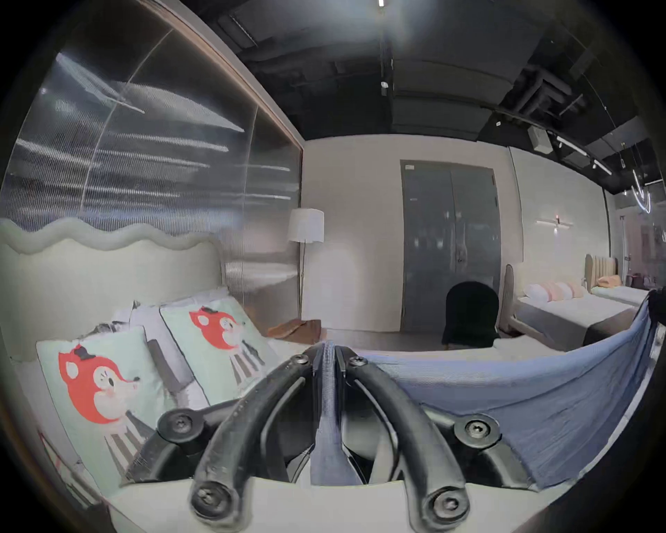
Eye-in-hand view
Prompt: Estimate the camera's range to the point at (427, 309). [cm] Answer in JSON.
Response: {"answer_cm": 234.6}

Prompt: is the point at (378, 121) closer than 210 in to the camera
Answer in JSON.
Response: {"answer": true}

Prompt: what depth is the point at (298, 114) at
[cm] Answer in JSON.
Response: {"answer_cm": 265.7}

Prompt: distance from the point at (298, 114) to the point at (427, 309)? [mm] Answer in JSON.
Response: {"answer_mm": 3623}

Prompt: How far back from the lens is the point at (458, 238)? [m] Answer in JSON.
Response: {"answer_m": 2.209}

